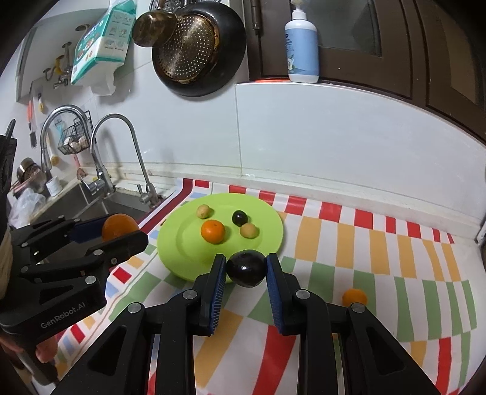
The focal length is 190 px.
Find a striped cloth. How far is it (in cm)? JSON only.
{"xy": [372, 262], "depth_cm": 24.9}
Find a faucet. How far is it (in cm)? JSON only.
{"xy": [151, 196], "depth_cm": 43.4}
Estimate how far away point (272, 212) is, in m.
0.343
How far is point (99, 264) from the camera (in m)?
0.085
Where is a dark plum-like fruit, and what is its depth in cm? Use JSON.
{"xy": [245, 266], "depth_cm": 10.9}
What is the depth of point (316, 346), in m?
0.047
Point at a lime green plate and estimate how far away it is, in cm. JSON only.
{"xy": [184, 252], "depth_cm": 29.3}
